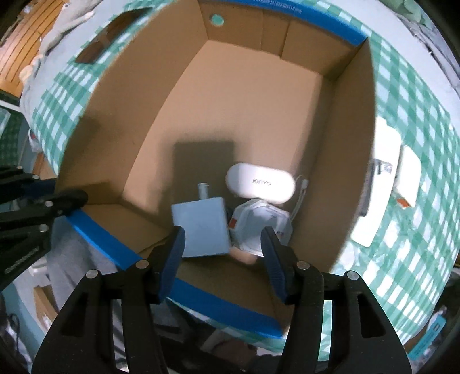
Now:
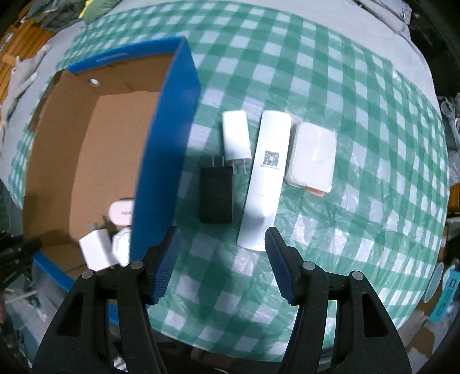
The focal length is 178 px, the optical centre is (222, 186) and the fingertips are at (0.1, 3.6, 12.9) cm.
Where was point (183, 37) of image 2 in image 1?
[368, 38]
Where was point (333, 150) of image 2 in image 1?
[419, 175]
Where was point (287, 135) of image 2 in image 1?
[398, 152]
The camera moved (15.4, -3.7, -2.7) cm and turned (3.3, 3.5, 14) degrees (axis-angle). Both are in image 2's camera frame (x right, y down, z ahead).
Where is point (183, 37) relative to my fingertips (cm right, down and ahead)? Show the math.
Same point in image 1: (368, 38)
Lens distortion: too large to triangulate
Estimated depth: about 13.4 cm
Right of the camera: about -4.1 cm
Down from the camera: about -15.6 cm
From the fingertips = (right, down, depth) - fingertips = (-4.1, -15.6, 13.4) - (0.1, 3.6, 12.9) = (-4.2, -19.2, 0.5) cm
Would the fingertips close on that exact spot? no
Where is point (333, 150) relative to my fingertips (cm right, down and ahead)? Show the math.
Same point in image 1: (419, 175)
Lens distortion: too large to triangulate
Estimated depth: about 20.0 cm
Right of the camera: about 14.7 cm
Down from the camera: about -4.9 cm
From the fingertips = (right, down, depth) - fingertips = (14.7, -4.9, 20.0) - (0.1, 3.6, 12.9) = (14.6, -8.5, 7.1) cm
Would the fingertips close on that exact spot? no
